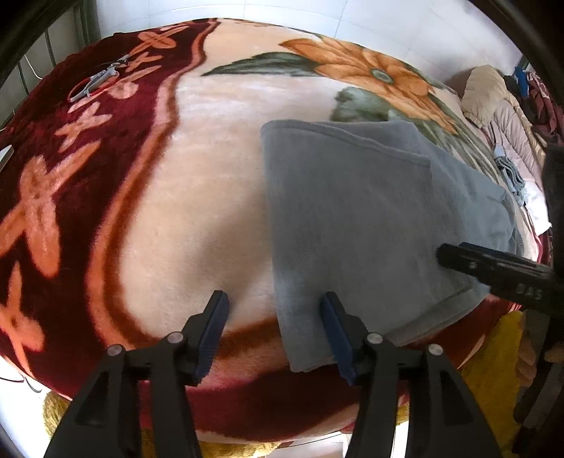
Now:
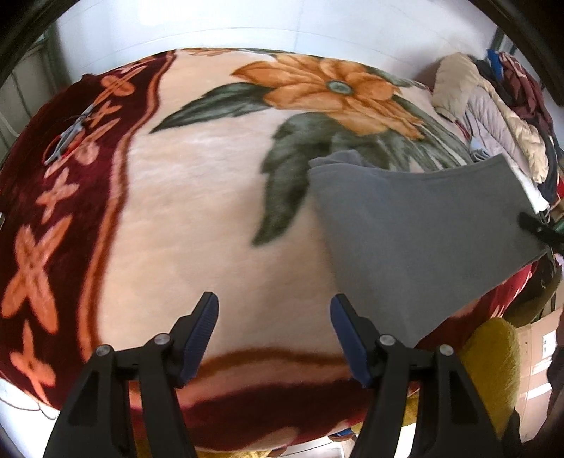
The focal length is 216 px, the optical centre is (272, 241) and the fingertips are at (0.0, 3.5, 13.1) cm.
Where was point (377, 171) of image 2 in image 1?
[436, 145]
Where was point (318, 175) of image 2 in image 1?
[391, 132]
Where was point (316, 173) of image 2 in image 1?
[388, 130]
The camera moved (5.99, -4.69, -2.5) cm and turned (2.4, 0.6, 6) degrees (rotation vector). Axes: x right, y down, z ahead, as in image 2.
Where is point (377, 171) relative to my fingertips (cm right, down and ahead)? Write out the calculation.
Same point in image 1: (436, 145)
Lens distortion: too large to triangulate
Estimated depth ≈ 21.6 cm
Right of the camera ≈ 11.9 cm
Down from the camera ≈ -7.9 cm
Offset = (right, down, depth) - fingertips = (11.9, -7.9, 21.6) - (0.0, 3.5, 13.1) = (11.9, -11.4, 8.5) cm
Would the fingertips close on that exact spot? no
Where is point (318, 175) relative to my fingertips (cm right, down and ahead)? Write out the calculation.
Same point in image 1: (391, 132)
Lens distortion: too large to triangulate
Estimated depth ≈ 20.6 cm
Right of the camera ≈ 4.6 cm
Down from the camera ≈ -6.6 cm
Offset = (right, down, depth) - fingertips = (4.6, -6.6, 20.6) - (0.0, 3.5, 13.1) = (4.6, -10.1, 7.5) cm
Would the fingertips close on that exact spot? no
